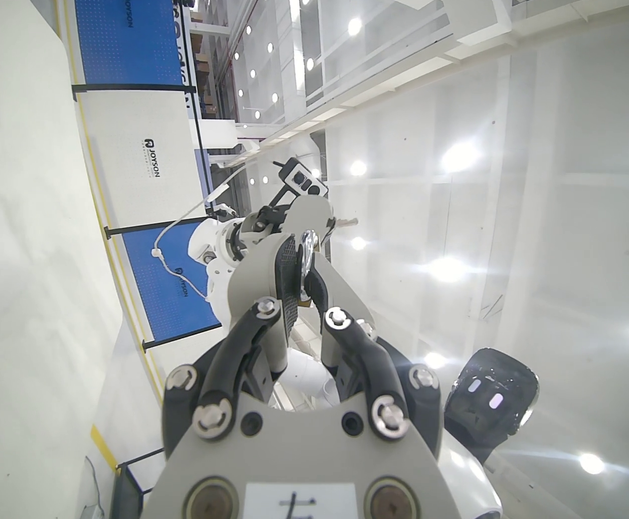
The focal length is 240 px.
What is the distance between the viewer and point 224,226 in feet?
1.141

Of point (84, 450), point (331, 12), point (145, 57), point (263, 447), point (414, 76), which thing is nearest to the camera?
point (263, 447)

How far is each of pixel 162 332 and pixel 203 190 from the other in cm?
193.2

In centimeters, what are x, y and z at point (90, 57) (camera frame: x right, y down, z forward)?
(-216.4, -194.7, 199.7)

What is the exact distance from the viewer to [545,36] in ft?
9.496

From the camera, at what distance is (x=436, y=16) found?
137.84 inches

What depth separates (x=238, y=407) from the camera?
0.211ft

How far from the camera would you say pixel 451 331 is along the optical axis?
5.097 meters

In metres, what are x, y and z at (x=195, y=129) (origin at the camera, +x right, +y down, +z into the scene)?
(-1.334, -1.451, 2.579)

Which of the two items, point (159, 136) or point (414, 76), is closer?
point (159, 136)

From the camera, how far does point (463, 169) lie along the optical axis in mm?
4364

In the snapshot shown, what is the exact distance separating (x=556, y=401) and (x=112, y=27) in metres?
7.784

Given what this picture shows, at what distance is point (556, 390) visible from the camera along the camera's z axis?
3751 millimetres

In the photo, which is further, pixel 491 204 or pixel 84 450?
pixel 491 204

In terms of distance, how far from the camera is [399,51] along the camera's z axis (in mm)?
4004

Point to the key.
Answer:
[346, 223]

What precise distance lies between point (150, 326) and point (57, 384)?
3.349 meters

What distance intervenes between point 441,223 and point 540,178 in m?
1.668
